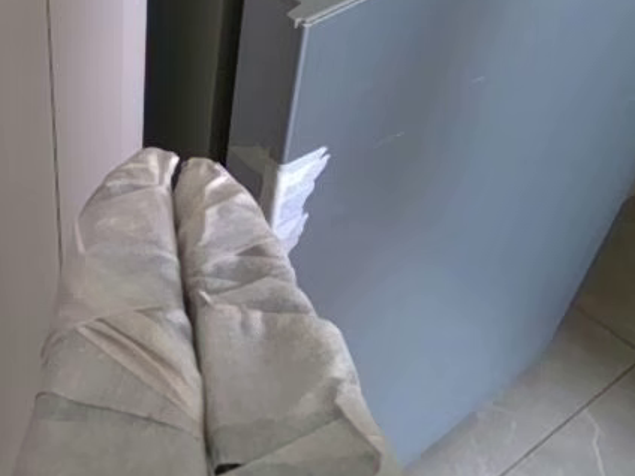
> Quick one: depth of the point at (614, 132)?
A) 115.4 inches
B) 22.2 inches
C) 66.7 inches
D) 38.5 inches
D) 38.5 inches
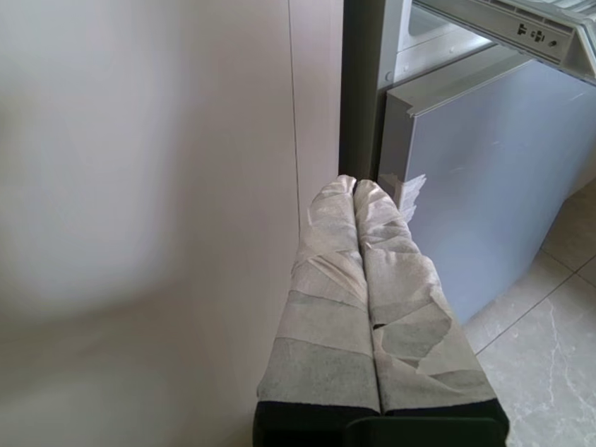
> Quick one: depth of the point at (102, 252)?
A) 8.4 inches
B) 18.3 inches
B) 18.3 inches
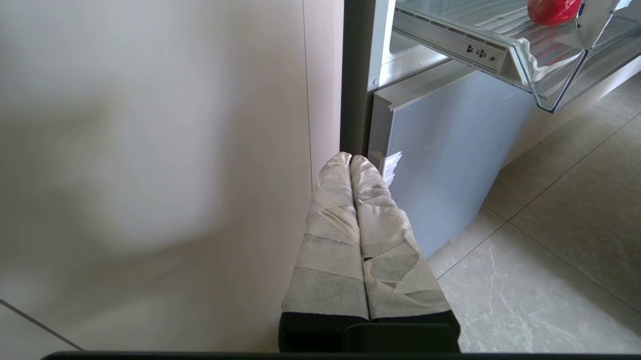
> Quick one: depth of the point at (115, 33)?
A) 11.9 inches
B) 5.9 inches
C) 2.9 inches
A) 11.9 inches
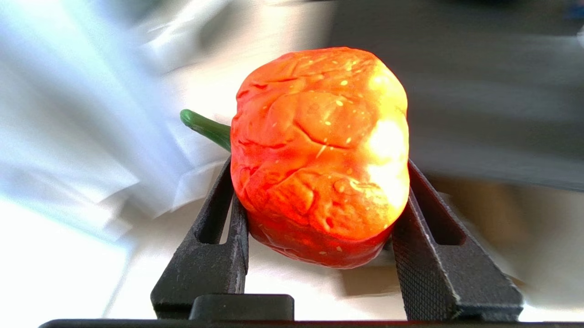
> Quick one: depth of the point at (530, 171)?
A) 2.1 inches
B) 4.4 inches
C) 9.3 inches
C) 9.3 inches
